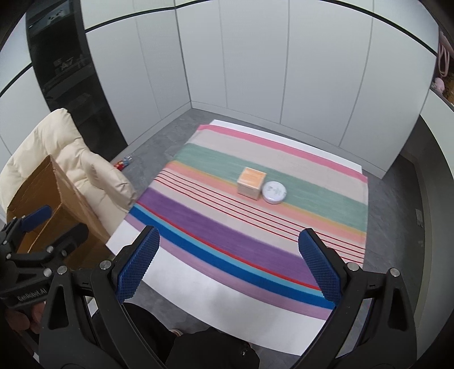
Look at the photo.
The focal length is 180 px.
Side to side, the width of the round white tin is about 6 cm.
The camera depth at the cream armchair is 42 cm.
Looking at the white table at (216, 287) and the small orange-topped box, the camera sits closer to the white table.
